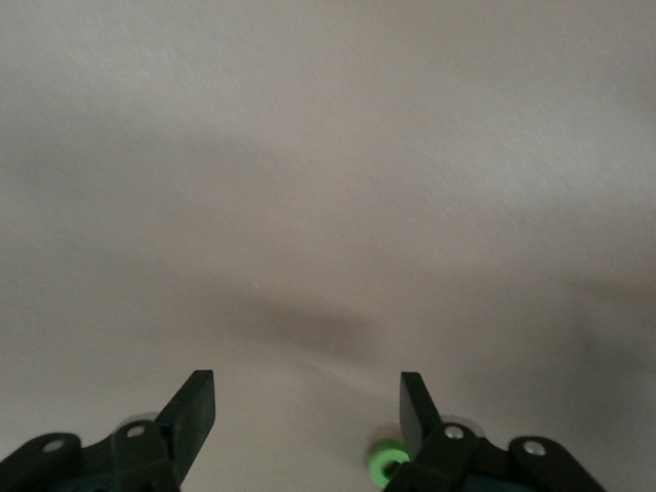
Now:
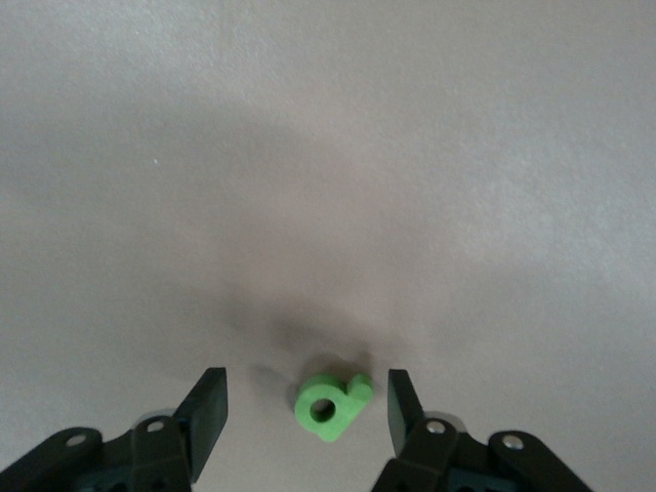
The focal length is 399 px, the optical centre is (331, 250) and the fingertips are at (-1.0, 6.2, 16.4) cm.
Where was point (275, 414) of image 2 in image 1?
[351, 473]
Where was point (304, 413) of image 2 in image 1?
[377, 472]
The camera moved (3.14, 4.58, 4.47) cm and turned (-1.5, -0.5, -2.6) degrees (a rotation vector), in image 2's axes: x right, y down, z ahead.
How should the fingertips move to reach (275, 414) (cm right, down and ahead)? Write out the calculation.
In image 1: (351, 473)
Lens distortion: small
With the camera's turn undone = (351, 473) rotated by (1.5, 0.5, 2.6) degrees = (344, 460)
Disparity in x = 344 − 275 = 69 px
Pixels from centre = 344 − 331 = 13 px
Depth = (focal length × move right − pixels from centre × move ahead) / disparity = (399 × 3.14 − 13 × 4.47) / 69 = (1252.86 − 58.11) / 69 = 1194.75 / 69 = 17.3 cm
Right of the camera = (x − centre x) × depth / focal length = (275 − 331) × 17.3 / 399 = -2.4 cm
Down from the camera = (y − centre y) × depth / focal length = (414 − 250) × 17.3 / 399 = 7.1 cm
From the fingertips = (right, down, depth) − fingertips = (-2.4, 7.1, 17.3) − (-1.0, 6.2, 16.4) = (-1.4, 0.9, 0.9) cm
Would closing now pinch that exact spot? maybe
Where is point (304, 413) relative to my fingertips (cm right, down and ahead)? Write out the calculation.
In image 1: (377, 472)
Lens distortion: small
With the camera's turn undone = (377, 472) rotated by (1.5, 0.5, 2.6) degrees = (370, 461)
Disparity in x = 370 − 304 = 66 px
Pixels from centre = 370 − 331 = 39 px
Depth = (focal length × move right − pixels from centre × move ahead) / disparity = (399 × 3.14 − 39 × 4.47) / 66 = (1252.86 − 174.33) / 66 = 1078.53 / 66 = 16.3 cm
Right of the camera = (x − centre x) × depth / focal length = (304 − 331) × 16.3 / 399 = -1.1 cm
Down from the camera = (y − centre y) × depth / focal length = (413 − 250) × 16.3 / 399 = 6.7 cm
From the fingertips = (right, down, depth) − fingertips = (-1.1, 6.7, 16.3) − (-1.0, 6.2, 16.4) = (-0.1, 0.5, -0.1) cm
Would closing now pinch that exact spot? yes
